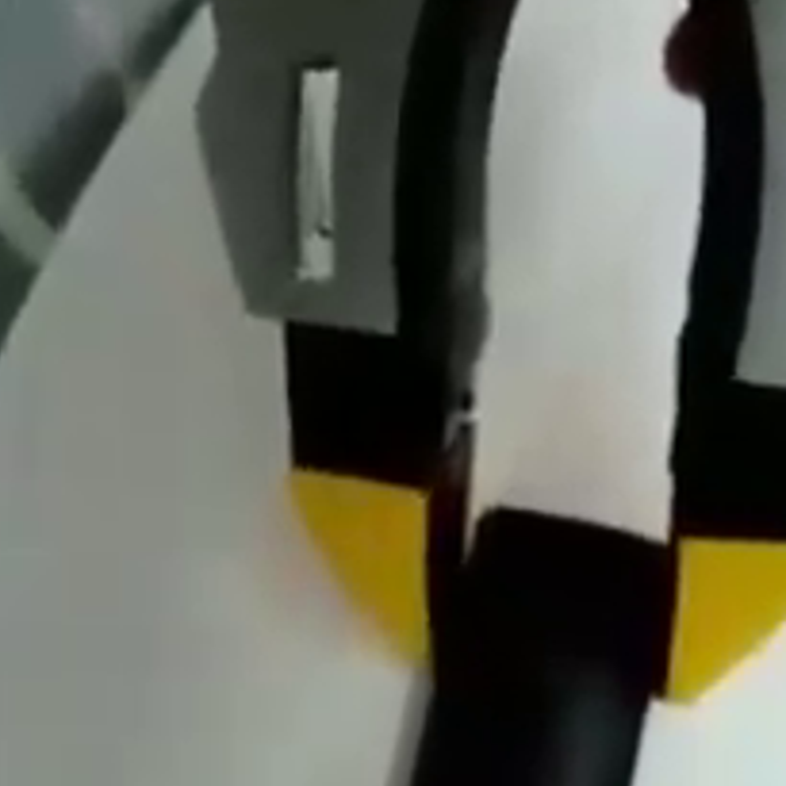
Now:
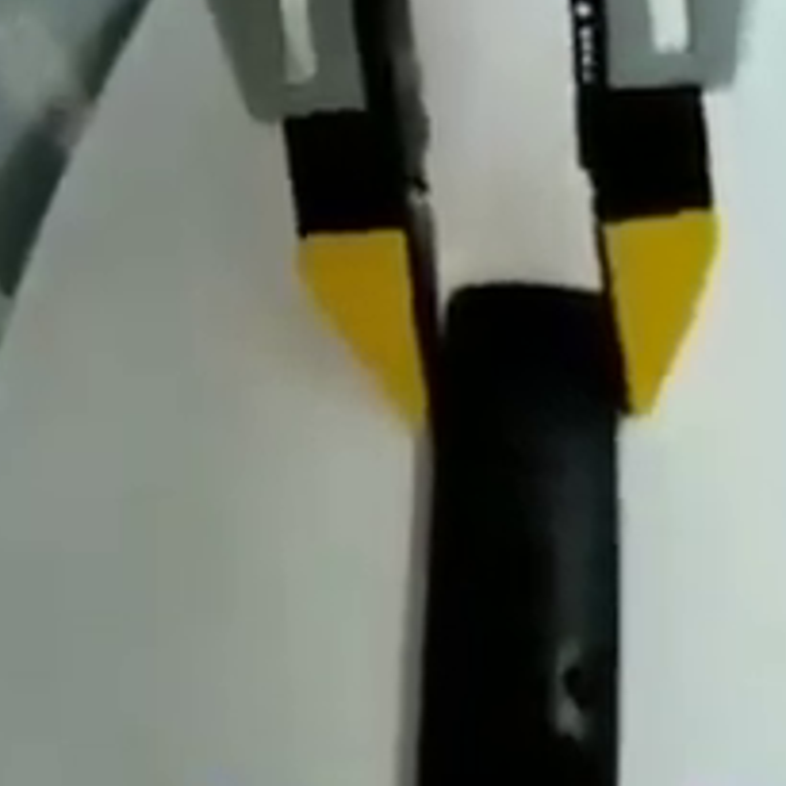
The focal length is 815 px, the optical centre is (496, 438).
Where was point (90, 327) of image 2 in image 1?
[65, 437]
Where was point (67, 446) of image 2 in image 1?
[24, 578]
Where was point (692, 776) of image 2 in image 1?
out of view
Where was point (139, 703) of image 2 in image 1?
out of view
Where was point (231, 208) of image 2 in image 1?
[245, 319]
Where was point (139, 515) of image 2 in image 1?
[94, 683]
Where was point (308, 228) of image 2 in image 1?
[302, 461]
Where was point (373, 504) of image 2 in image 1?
[352, 736]
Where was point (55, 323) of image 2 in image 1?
[28, 421]
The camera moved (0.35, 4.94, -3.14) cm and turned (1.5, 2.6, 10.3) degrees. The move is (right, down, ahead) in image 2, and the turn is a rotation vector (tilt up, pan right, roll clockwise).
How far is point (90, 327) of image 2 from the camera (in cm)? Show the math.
Match in image 1: (65, 437)
Lens distortion: too large to triangulate
Estimated depth ~ 18.6 cm
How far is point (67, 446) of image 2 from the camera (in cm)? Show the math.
Match in image 1: (24, 578)
Lens distortion: too large to triangulate
Estimated depth ~ 17.5 cm
